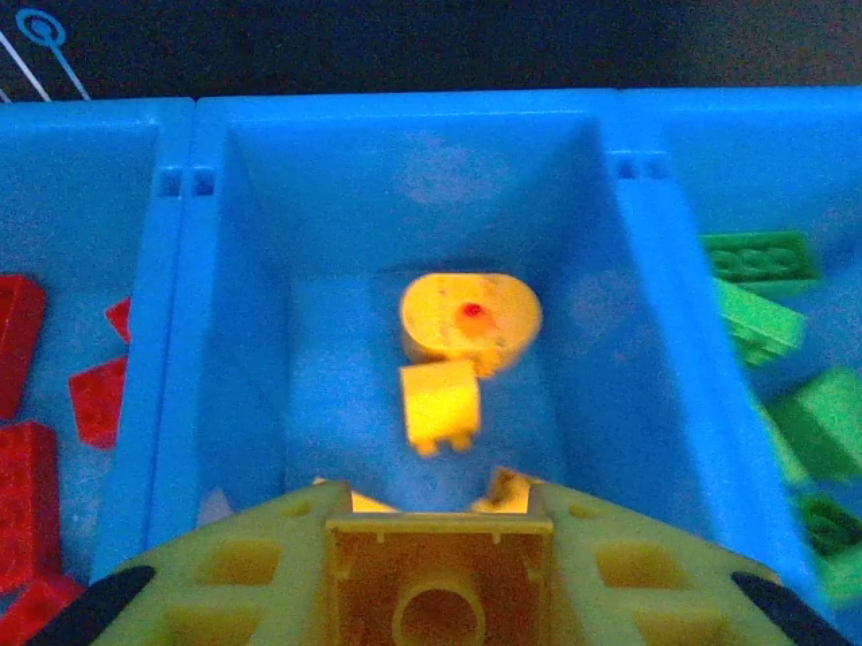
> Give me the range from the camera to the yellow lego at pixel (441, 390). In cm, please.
About 22.5 centimeters.
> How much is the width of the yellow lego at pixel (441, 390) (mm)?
33 millimeters wide.
